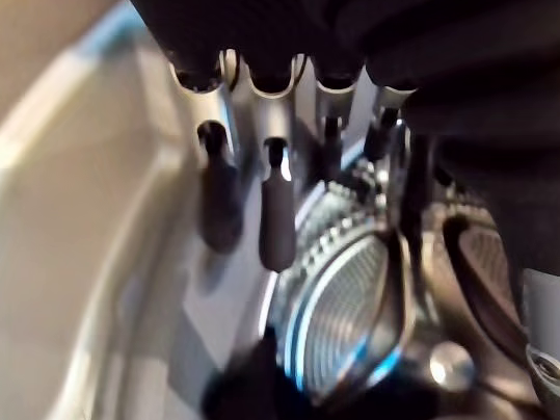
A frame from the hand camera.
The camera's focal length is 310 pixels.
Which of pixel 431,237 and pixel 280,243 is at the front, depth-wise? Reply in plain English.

Pixel 280,243, it seems.

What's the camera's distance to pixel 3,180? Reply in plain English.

Around 110 mm.

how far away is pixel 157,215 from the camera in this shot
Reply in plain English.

Estimated at 123 mm.

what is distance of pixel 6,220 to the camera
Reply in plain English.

About 107 mm from the camera.

